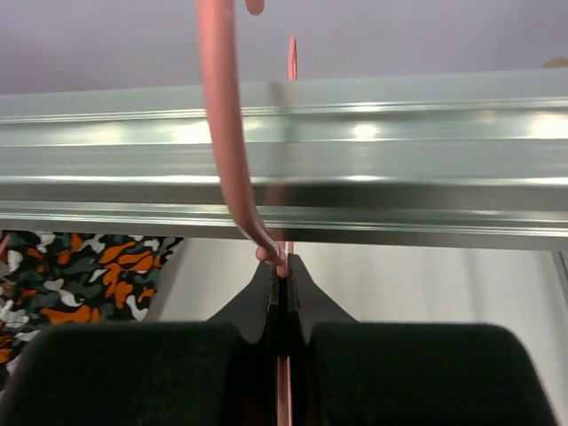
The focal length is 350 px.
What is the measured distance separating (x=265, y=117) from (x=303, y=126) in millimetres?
10

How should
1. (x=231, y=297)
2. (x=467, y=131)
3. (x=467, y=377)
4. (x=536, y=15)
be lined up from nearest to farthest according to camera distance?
1. (x=467, y=377)
2. (x=467, y=131)
3. (x=536, y=15)
4. (x=231, y=297)

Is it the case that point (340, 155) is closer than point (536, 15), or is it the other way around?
point (340, 155)

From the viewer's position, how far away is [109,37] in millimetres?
392

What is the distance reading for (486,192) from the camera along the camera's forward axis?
2.93 inches

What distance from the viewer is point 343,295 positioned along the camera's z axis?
1.833 ft

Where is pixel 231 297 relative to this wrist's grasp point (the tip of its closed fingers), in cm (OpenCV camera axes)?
(-9.4, 11.8, 44.0)

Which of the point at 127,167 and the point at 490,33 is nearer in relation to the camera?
the point at 127,167

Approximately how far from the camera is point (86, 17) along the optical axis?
37.3 cm

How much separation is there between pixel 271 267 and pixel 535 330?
1.755 feet

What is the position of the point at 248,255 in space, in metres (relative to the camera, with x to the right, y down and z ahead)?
(-0.069, 0.069, 0.624)

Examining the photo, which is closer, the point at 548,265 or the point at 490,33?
the point at 490,33

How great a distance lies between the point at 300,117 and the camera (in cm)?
8.7

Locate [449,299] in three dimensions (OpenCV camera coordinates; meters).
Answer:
(0.249, 0.127, 0.530)

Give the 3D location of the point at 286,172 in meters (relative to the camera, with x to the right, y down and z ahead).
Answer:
(0.000, -0.010, 0.082)

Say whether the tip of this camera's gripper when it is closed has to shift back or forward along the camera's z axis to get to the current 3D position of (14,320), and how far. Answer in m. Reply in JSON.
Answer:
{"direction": "forward", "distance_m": 0.184}

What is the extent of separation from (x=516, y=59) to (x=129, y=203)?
0.425 meters

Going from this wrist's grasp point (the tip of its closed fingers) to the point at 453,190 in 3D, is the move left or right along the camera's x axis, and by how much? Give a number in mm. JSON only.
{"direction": "right", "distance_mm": 38}

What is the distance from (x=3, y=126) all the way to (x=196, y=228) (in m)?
0.071

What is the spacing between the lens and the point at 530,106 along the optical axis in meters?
0.077

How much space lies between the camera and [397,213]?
0.083 metres

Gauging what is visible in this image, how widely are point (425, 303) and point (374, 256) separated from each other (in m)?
0.108

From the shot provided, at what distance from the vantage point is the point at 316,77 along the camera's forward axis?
407mm

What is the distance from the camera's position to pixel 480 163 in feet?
0.245

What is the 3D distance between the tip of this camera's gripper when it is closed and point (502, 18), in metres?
0.346

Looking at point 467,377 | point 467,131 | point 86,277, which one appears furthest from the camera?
point 86,277
